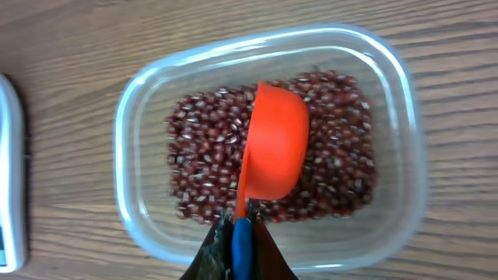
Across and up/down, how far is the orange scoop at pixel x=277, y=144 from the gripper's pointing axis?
Move the gripper 14 mm right and 22 mm up.
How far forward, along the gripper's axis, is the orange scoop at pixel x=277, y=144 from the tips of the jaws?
30 mm along the approach axis.
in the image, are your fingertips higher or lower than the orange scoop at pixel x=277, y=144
The fingertips are lower in the image.
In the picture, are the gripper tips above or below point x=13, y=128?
In the picture, the gripper tips are below point x=13, y=128.
